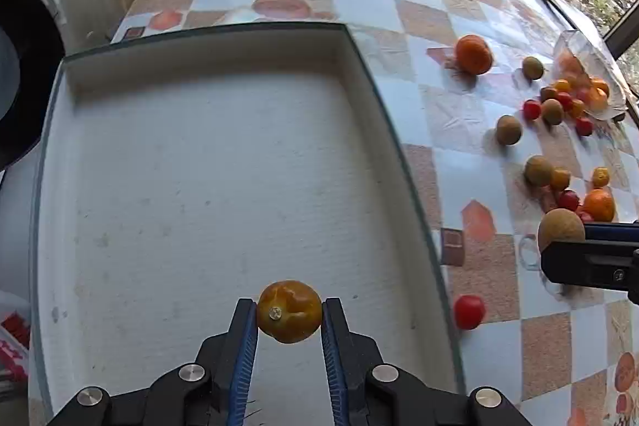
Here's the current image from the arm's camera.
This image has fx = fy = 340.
If the brown fruit at pixel (560, 229) slid into the yellow-orange tomato at pixel (289, 310), which way would the yellow-orange tomato at pixel (289, 310) get knocked from the camera's view, left or right?
Answer: left
Which half of the frame is the better place to drop a tool that must not touch the brown fruit at pixel (560, 229), right or left?
Answer: left
Is the strip of image to the left of the white tray at pixel (199, 154) narrower than the strip to its right?
Answer: yes
